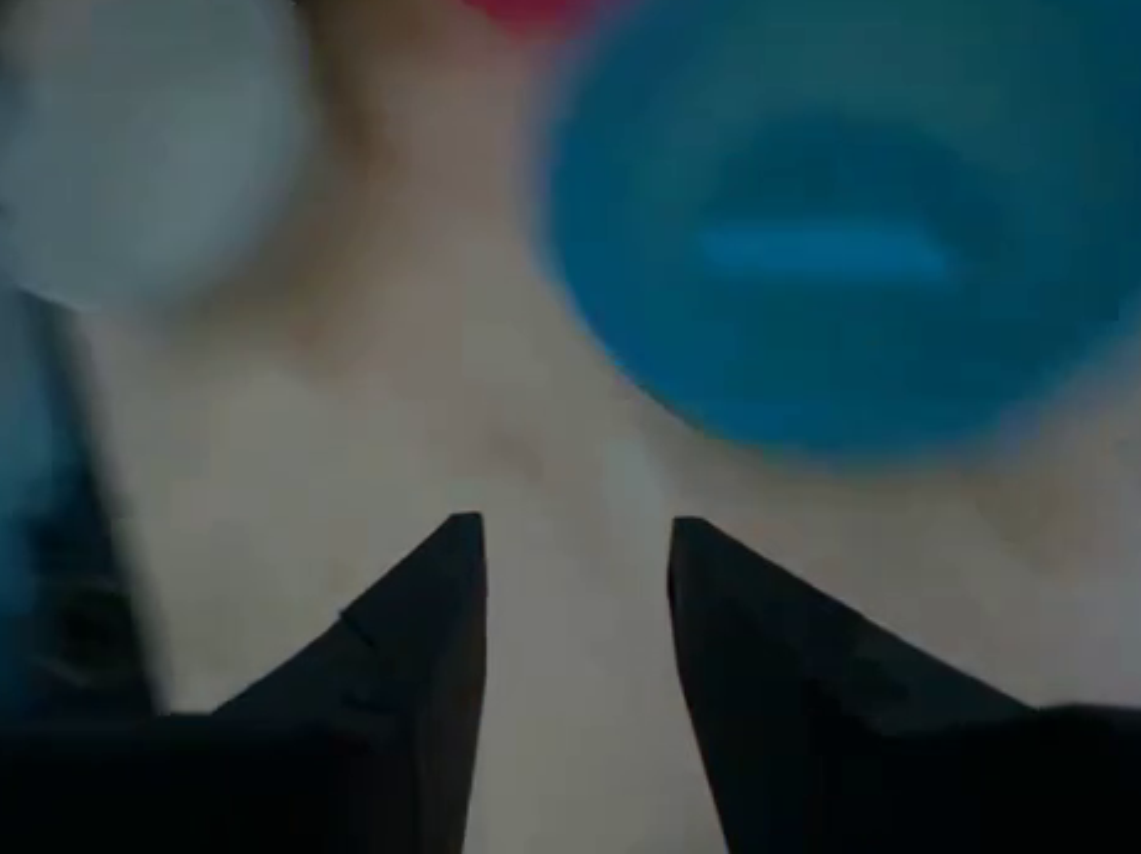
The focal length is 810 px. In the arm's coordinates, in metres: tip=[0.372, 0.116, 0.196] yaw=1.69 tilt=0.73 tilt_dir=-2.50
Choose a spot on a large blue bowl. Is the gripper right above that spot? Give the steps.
Large blue bowl: pixel (840, 99)
Where the gripper would land: (754, 598)
Offset right in the image ≈ 0.046 m
Offset up in the image ≈ 0.151 m
Image right, in the arm's axes = (cos(yaw), sin(yaw)) = (cos(1.69), sin(1.69)) = (-0.119, 0.993)
Image up, in the arm's axes = (-sin(yaw), cos(yaw)) = (-0.993, -0.119)
Move = offset right × image right + offset up × image up = 0.046 × (-0.119, 0.993) + 0.151 × (-0.993, -0.119) = (-0.155, 0.028) m
Target = tip + move = (0.372, 0.116) + (-0.155, 0.028) = (0.217, 0.144) m
Length of the move = √((-0.155)² + 0.028²) = 0.158 m
Lined up (within 0.02 m)? 0.158 ≥ 0.02, so no
